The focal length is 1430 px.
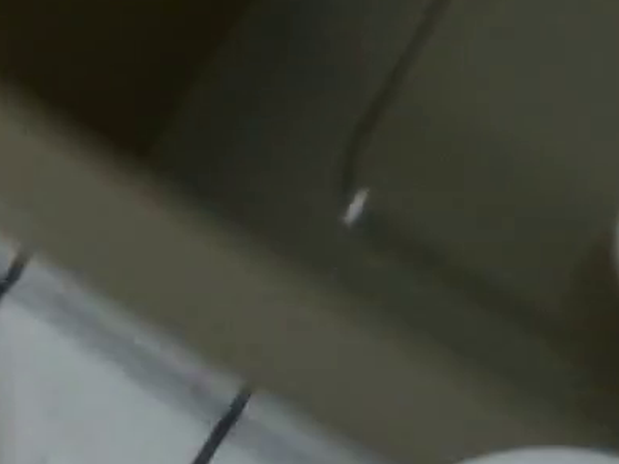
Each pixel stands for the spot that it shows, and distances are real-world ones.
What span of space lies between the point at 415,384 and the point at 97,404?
0.10m

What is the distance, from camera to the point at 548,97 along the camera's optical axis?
0.29 m

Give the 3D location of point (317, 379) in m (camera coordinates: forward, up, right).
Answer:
(0.174, -0.018, 0.001)

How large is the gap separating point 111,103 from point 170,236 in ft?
0.28

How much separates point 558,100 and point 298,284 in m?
0.13

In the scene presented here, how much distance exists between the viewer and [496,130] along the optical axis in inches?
11.30

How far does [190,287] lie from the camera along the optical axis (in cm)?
17.7

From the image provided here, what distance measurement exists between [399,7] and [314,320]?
0.13 metres

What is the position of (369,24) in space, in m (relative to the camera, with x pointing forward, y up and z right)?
(0.293, 0.042, 0.012)

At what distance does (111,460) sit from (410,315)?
0.06 metres

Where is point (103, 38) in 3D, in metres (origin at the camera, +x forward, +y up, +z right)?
(0.246, 0.032, -0.034)

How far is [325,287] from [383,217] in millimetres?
19

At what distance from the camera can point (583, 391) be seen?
269 mm

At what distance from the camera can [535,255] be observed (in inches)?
10.95

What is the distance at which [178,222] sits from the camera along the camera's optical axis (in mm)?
179

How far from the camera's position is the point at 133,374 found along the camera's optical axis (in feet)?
0.87

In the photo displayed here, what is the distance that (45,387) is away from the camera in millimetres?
263

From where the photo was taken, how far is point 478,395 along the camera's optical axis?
0.571 feet
